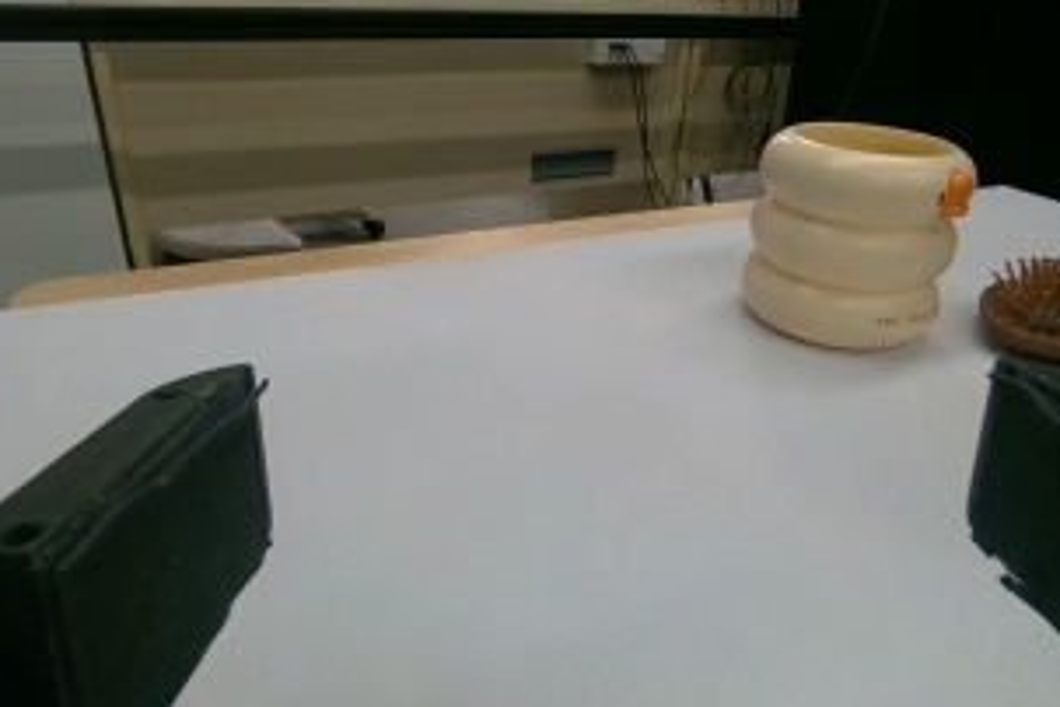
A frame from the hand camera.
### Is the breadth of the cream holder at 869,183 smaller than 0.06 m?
no

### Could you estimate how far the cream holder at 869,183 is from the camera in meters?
Looks like 0.343 m.

